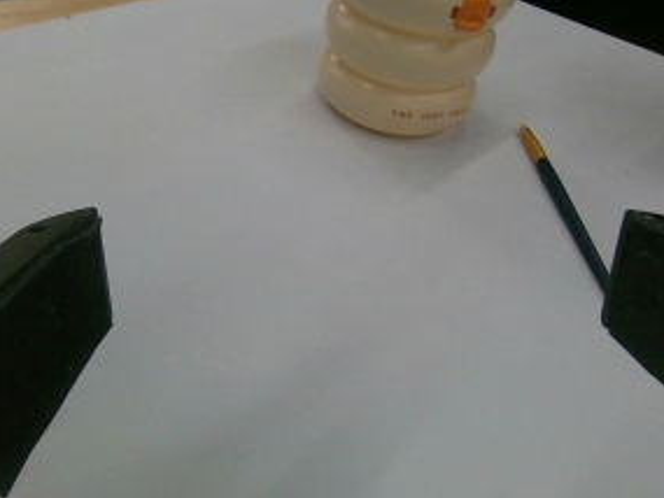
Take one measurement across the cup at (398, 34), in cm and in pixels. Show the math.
Physical size ~ 9.7 cm
Endpoints: (328, 26), (494, 45)
Size in the image = sqrt((494 - 328)**2 + (45 - 26)**2) = 167 px
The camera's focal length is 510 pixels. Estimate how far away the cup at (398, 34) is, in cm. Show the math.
Distance = focal length * physical size / size in the image = 510 * 9.7 / 167 = 29.6 cm
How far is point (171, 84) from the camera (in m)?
0.33
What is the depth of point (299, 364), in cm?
19.9
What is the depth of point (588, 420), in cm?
19.6
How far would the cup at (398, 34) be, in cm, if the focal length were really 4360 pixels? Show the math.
Distance = focal length * physical size / size in the image = 4360 * 9.7 / 167 = 253.2 cm
